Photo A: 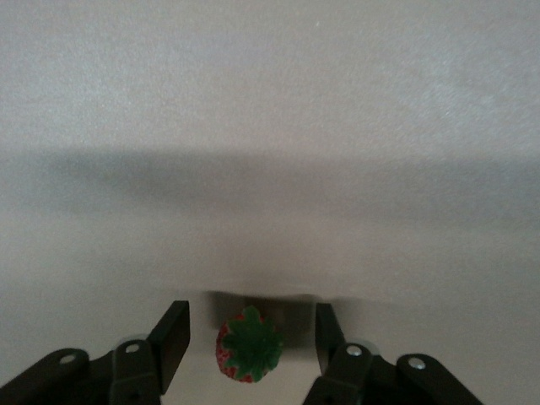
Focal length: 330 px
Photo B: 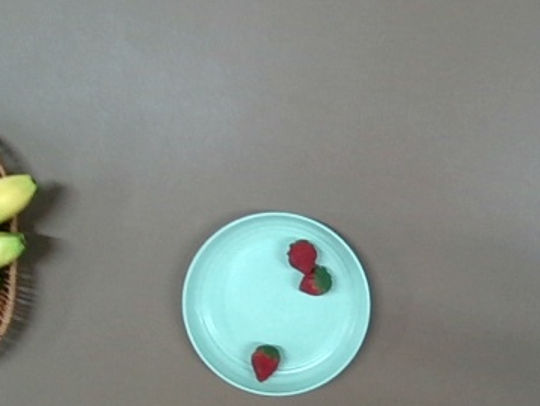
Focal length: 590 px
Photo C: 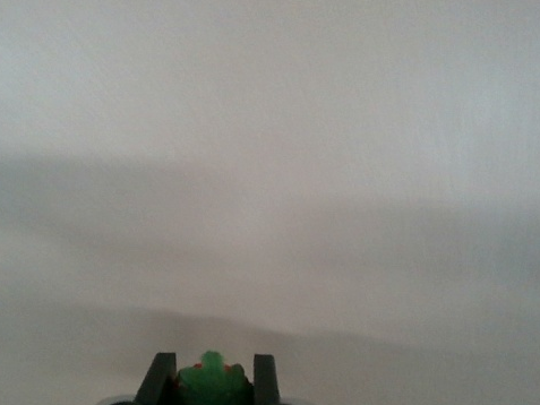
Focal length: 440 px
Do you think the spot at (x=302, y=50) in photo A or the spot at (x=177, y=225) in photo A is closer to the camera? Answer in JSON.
{"value": "spot at (x=302, y=50) in photo A"}
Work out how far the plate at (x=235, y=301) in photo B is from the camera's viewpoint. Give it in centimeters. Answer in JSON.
{"value_cm": 64.4}
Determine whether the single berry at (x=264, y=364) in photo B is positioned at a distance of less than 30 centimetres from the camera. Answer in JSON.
{"value": false}
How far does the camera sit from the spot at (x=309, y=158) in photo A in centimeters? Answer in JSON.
{"value_cm": 14.4}
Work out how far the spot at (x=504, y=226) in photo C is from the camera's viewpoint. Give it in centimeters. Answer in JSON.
{"value_cm": 19.1}
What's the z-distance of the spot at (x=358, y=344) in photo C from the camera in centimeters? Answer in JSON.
{"value_cm": 19.6}
